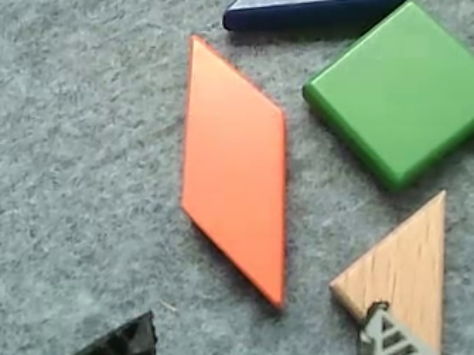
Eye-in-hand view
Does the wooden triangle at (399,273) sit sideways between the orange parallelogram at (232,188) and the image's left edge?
no
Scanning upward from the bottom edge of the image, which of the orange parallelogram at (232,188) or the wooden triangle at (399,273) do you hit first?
the wooden triangle
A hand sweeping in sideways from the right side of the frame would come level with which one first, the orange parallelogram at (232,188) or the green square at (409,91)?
the green square
